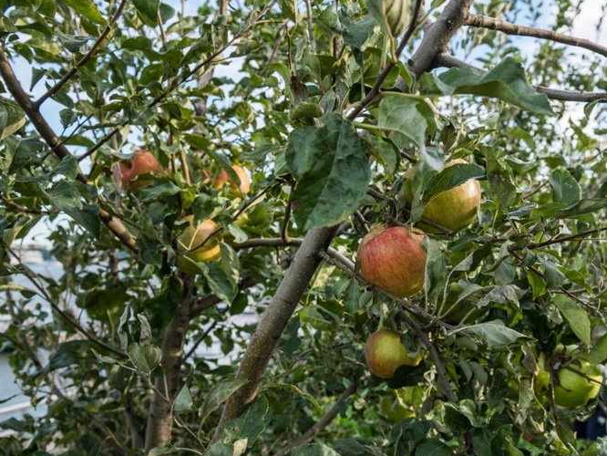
Straight-line distance, the wooden branch seen at (37,117) to the red apple seen at (394,260)? Measure in inches. Format: JSON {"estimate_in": 17.8}
How far is the wooden branch seen at (37,117) from where the picture was taken? Measure in inches. Format: JSON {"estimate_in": 30.9}
Can the hand, opened 1 in, get around the red apple seen at (394,260)? Format: JSON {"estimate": false}
Tell me the distance from the viewpoint to the red apple seen at (394,260). Measure in inches. Format: JSON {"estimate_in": 26.5}
